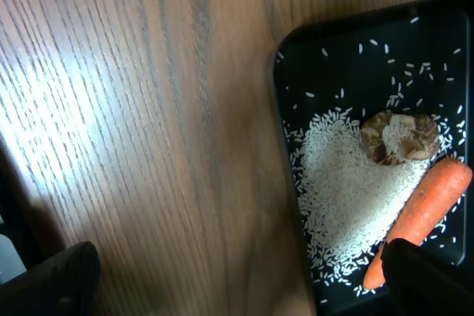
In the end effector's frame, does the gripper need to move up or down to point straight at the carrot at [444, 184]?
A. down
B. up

A

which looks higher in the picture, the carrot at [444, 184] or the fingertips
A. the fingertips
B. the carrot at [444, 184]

B

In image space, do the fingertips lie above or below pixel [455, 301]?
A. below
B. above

B

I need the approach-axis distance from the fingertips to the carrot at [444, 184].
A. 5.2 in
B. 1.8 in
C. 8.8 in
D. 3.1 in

A

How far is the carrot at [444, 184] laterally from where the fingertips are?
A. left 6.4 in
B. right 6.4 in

B

